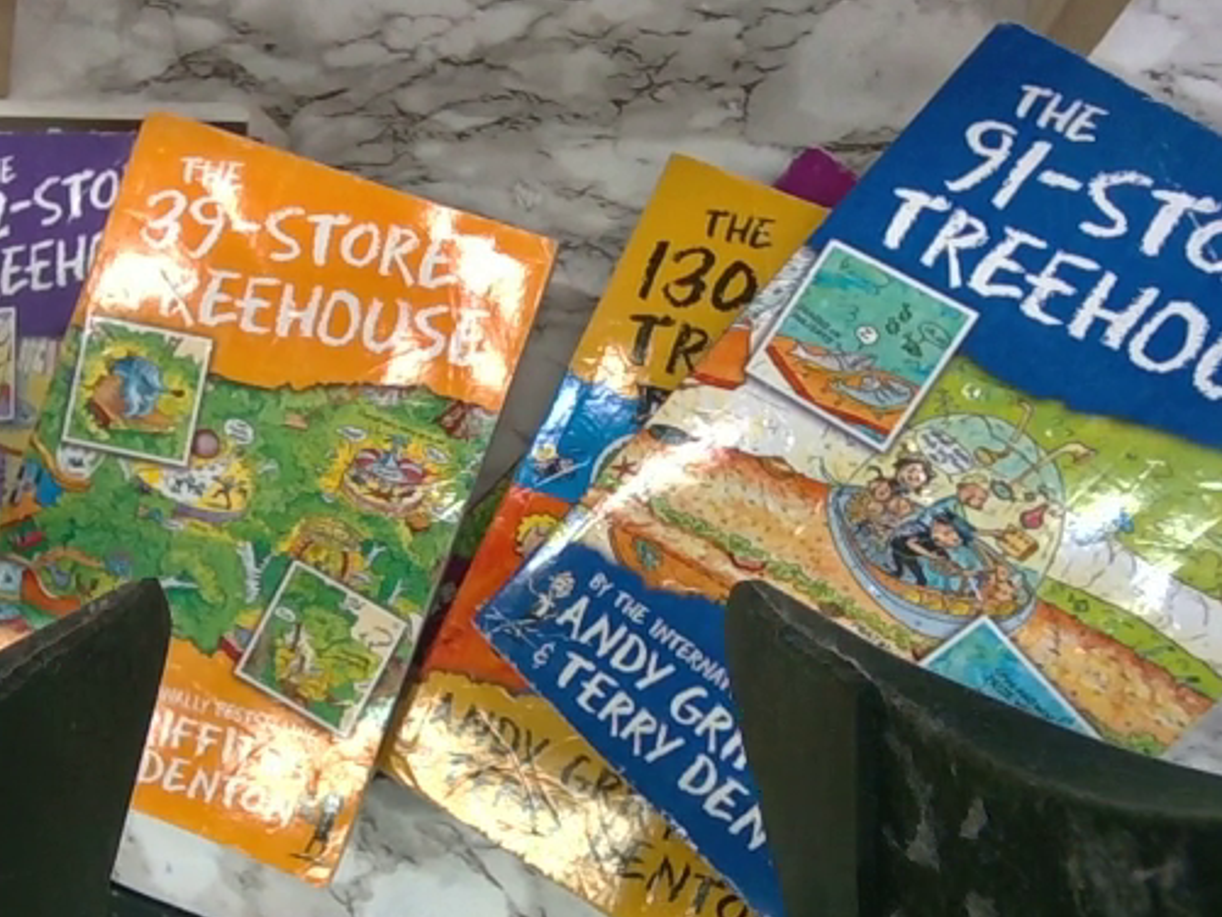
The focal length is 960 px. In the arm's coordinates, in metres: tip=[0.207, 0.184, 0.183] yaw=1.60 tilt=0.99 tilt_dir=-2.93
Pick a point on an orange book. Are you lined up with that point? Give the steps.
Orange book: at (293, 340)
Spot straight below the gripper: (563, 591)
Gap right in the picture ≈ -0.078 m
Gap up in the picture ≈ 0.072 m
Picture right, in the arm's axes = (cos(yaw), sin(yaw)) = (cos(1.60), sin(1.60)) = (-0.029, 1.000)
Picture up, in the arm's axes = (-sin(yaw), cos(yaw)) = (-1.000, -0.029)
Move = gap right × picture right + gap up × picture up = -0.078 × (-0.029, 1.000) + 0.072 × (-1.000, -0.029) = (-0.070, -0.080) m
Goal = tip + move = (0.207, 0.184) + (-0.070, -0.080) = (0.137, 0.104) m
Distance to move = √((-0.070)² + (-0.080)²) = 0.106 m
Lined up (within 0.02 m)? 0.106 ≥ 0.02, so no
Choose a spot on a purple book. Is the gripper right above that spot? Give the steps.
Purple book: at (23, 203)
Spot straight below the gripper: (563, 591)
Gap right in the picture ≈ -0.186 m
Gap up in the picture ≈ 0.131 m
Picture right, in the arm's axes = (cos(yaw), sin(yaw)) = (cos(1.60), sin(1.60)) = (-0.029, 1.000)
Picture up, in the arm's axes = (-sin(yaw), cos(yaw)) = (-1.000, -0.029)
Move = gap right × picture right + gap up × picture up = -0.186 × (-0.029, 1.000) + 0.131 × (-1.000, -0.029) = (-0.126, -0.190) m
Goal = tip + move = (0.207, 0.184) + (-0.126, -0.190) = (0.081, -0.006) m
Distance to move = √((-0.126)² + (-0.190)²) = 0.228 m
Lined up (within 0.02 m)? 0.228 ≥ 0.02, so no
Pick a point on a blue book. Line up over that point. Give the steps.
Blue book: at (967, 430)
Spot straight below the gripper: (563, 591)
Gap right in the picture ≈ 0.096 m
Gap up in the picture ≈ 0.035 m
Picture right, in the arm's axes = (cos(yaw), sin(yaw)) = (cos(1.60), sin(1.60)) = (-0.029, 1.000)
Picture up, in the arm's axes = (-sin(yaw), cos(yaw)) = (-1.000, -0.029)
Move = gap right × picture right + gap up × picture up = 0.096 × (-0.029, 1.000) + 0.035 × (-1.000, -0.029) = (-0.038, 0.095) m
Goal = tip + move = (0.207, 0.184) + (-0.038, 0.095) = (0.169, 0.279) m
Distance to move = √((-0.038)² + 0.095²) = 0.102 m
Lined up to begin with (within 0.02 m)? 0.102 ≥ 0.02, so no
